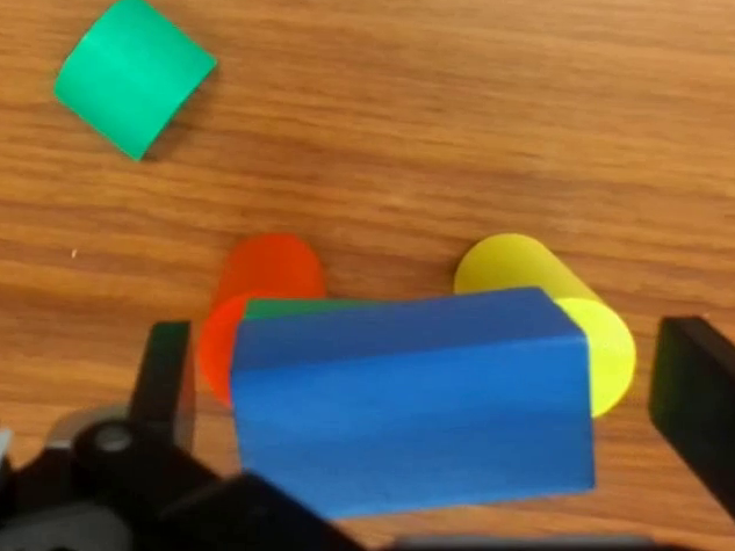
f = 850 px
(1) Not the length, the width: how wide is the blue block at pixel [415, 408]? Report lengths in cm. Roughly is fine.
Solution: 4cm
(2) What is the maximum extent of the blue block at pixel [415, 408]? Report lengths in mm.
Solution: 64mm
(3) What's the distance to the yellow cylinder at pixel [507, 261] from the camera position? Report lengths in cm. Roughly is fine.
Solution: 23cm
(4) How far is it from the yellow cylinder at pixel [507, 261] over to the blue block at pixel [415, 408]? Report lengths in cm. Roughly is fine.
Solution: 9cm
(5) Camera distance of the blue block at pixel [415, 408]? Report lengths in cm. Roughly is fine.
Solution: 16cm
